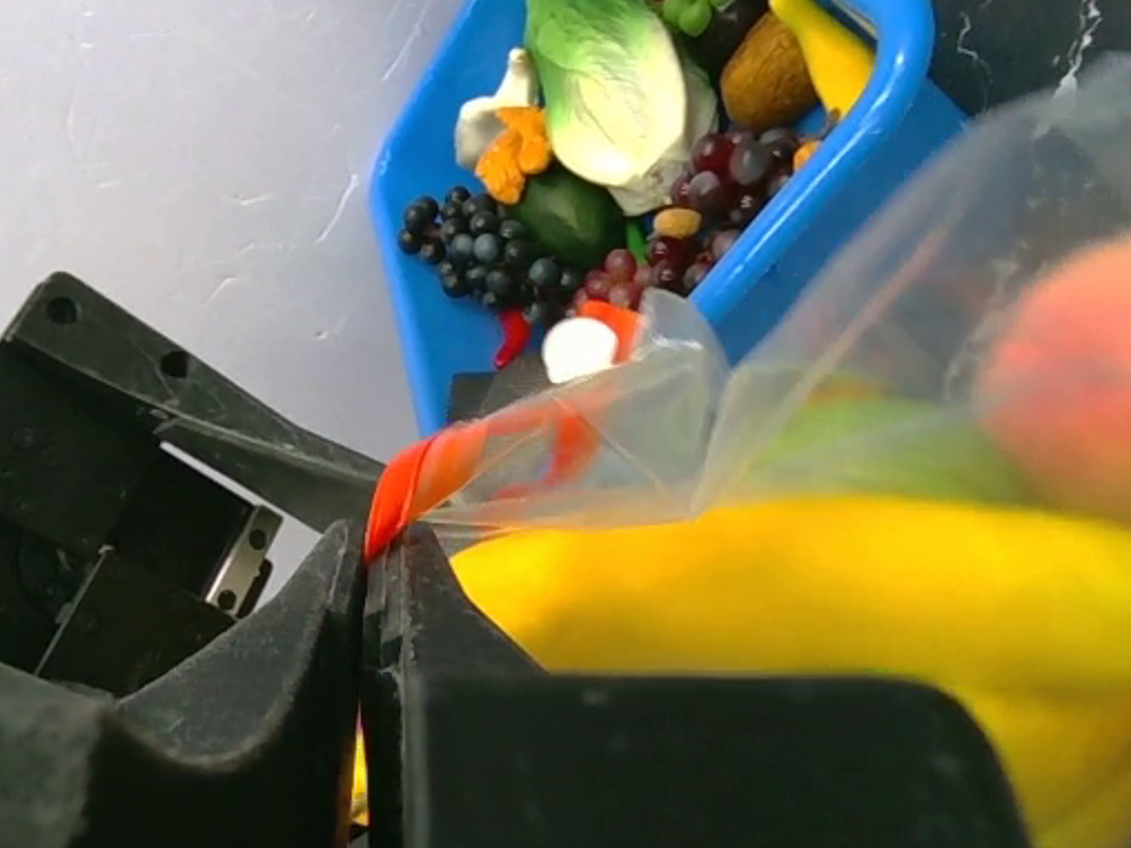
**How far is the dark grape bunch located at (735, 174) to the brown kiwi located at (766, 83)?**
About 7.9 cm

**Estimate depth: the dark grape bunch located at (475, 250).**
About 59.8 cm

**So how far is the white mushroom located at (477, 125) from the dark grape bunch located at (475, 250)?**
About 11.5 cm

